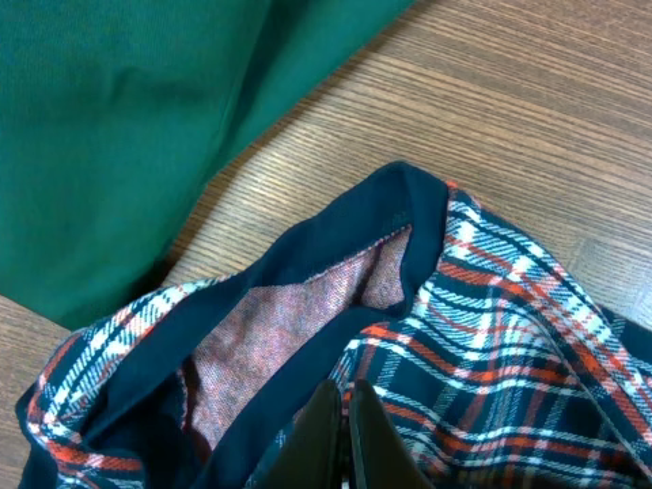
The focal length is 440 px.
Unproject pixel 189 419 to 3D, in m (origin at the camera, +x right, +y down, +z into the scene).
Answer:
(-0.062, 0.079, 0.202)

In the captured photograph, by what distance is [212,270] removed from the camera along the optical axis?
19.5 cm

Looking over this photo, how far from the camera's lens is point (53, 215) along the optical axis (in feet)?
0.512

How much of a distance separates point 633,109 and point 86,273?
0.232 metres

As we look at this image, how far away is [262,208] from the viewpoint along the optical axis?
19.1 cm

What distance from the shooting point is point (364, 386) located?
87 mm

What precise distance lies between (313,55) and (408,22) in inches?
1.77

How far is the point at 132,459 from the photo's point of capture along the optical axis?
0.181 m

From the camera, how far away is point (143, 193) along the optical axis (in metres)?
0.161

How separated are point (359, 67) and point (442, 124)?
4.2 cm

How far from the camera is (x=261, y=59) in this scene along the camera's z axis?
0.162 meters

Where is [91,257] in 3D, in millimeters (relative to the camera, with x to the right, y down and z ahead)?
(-86, 5, 167)

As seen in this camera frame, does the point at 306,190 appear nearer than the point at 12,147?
No

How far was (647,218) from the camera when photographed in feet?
0.610

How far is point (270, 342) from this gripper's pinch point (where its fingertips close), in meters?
0.102

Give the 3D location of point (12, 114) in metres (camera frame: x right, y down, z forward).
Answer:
(-0.095, -0.040, 0.138)

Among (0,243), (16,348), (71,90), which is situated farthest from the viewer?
(16,348)

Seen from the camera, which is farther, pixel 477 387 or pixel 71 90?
pixel 477 387

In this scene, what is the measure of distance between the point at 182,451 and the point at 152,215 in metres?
0.108

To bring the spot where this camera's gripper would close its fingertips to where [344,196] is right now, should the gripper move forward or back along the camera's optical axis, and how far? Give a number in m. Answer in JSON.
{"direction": "forward", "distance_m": 0.087}

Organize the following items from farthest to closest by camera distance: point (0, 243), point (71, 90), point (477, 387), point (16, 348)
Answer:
point (16, 348) → point (477, 387) → point (0, 243) → point (71, 90)

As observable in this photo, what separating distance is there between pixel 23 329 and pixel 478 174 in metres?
0.212

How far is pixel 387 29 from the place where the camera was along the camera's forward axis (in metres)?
0.178

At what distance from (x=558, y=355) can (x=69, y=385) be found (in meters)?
0.189

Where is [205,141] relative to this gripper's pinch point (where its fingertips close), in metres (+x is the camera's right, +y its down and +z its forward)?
(-0.047, -0.071, 0.065)

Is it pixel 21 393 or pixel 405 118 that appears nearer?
pixel 405 118

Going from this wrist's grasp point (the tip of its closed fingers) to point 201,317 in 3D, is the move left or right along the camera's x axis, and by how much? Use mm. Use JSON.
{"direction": "left", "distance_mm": 53}
